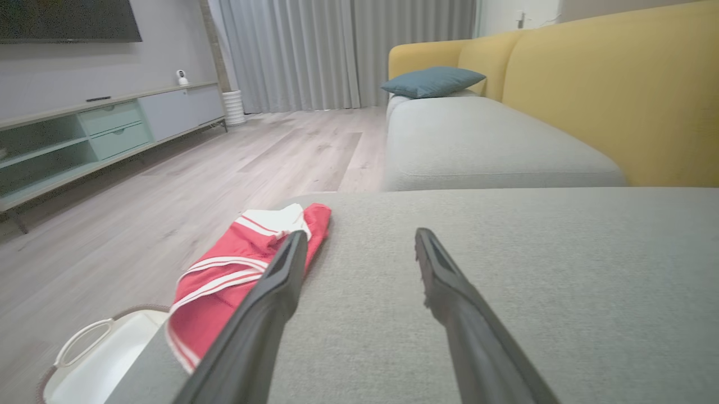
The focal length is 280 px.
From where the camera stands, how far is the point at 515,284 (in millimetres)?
271

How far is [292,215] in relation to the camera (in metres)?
0.354

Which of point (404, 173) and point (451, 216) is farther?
point (404, 173)

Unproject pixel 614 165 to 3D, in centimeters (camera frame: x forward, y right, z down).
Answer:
(63.7, 61.4, -11.8)

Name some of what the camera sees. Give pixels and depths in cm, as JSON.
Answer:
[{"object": "garment", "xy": [236, 269], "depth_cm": 27.9}]

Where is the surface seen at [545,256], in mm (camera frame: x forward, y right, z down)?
(299, 206, 47)

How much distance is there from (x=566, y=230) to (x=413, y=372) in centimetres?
27.0

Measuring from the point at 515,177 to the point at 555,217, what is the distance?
0.289m

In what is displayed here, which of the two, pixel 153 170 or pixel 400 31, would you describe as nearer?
pixel 153 170

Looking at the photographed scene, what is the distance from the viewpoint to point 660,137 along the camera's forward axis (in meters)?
0.564

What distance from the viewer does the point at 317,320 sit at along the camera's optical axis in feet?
0.862

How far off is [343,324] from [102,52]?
9.340 ft

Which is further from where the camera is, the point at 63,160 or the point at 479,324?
the point at 63,160

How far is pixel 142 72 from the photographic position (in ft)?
7.449

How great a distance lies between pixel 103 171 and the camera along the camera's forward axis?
202.6cm

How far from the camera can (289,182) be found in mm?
1563

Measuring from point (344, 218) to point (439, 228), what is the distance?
0.471ft

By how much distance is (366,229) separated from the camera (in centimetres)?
38.8
